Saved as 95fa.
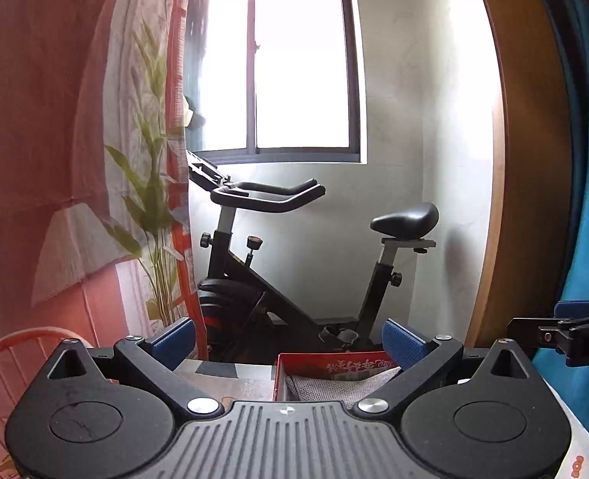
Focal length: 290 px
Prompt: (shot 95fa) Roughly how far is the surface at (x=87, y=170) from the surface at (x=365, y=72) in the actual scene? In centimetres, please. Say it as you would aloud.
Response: One hundred twelve centimetres.

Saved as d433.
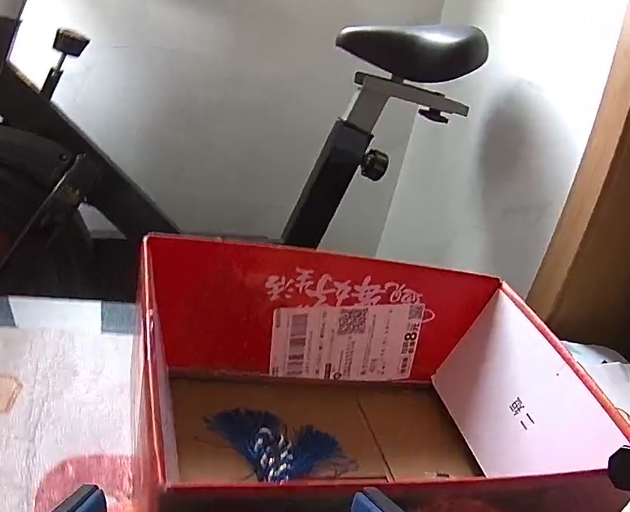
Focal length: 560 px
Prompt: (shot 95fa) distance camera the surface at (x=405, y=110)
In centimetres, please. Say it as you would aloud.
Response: One hundred nine centimetres.

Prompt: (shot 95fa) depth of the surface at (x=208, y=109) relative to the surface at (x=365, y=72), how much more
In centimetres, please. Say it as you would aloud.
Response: Twenty-one centimetres.

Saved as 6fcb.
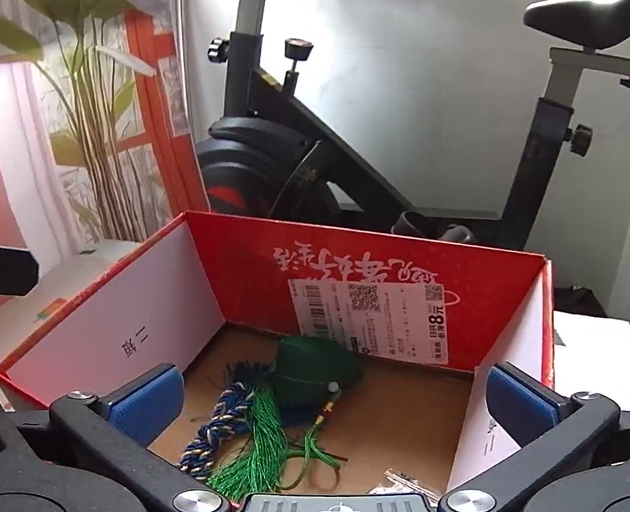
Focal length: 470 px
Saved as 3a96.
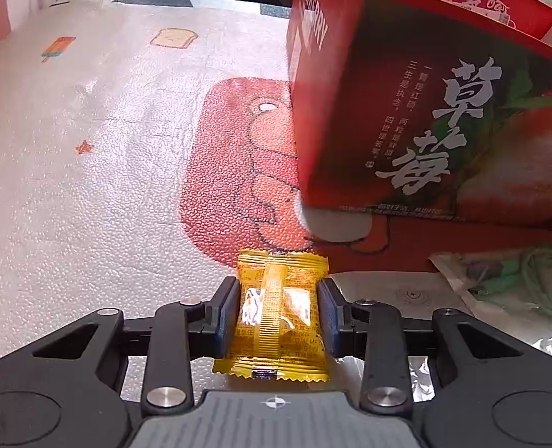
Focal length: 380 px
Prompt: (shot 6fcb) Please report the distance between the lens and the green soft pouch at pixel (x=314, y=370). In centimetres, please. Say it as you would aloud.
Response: Thirty-four centimetres.

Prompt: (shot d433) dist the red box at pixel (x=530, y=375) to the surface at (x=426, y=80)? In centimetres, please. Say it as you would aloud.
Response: Fifty-five centimetres.

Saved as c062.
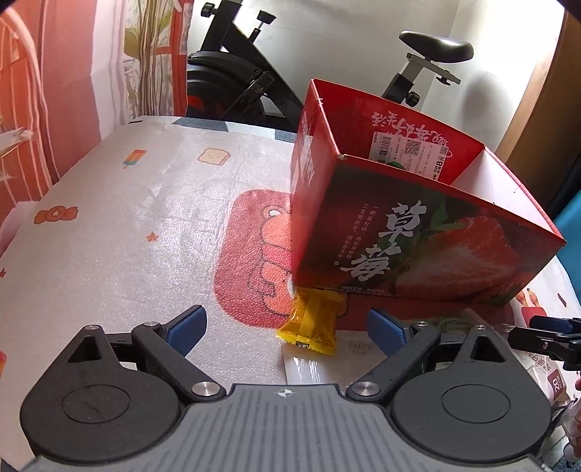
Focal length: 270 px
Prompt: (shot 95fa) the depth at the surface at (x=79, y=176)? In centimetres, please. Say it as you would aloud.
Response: Thirty-six centimetres.

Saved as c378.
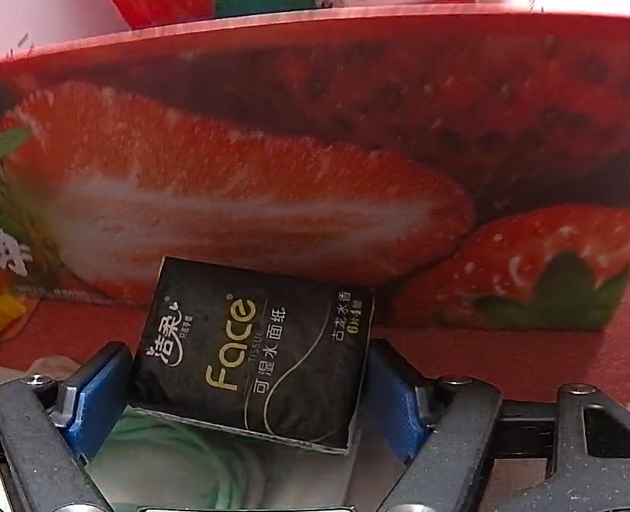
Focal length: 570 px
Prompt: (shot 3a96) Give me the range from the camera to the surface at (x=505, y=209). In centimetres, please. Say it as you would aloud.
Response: Twenty-one centimetres.

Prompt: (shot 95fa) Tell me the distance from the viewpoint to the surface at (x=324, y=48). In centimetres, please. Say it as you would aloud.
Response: One hundred seventeen centimetres.

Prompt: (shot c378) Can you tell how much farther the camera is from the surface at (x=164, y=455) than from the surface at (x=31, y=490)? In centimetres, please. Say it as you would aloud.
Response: Twelve centimetres.

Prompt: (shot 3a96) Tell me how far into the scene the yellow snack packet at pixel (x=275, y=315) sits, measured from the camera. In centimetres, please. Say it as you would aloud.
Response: Thirteen centimetres.

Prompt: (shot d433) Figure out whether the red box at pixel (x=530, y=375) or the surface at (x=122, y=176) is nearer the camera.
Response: The red box at pixel (x=530, y=375).

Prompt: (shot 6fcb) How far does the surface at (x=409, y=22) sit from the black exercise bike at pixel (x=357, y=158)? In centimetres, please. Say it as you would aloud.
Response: Thirty-six centimetres.

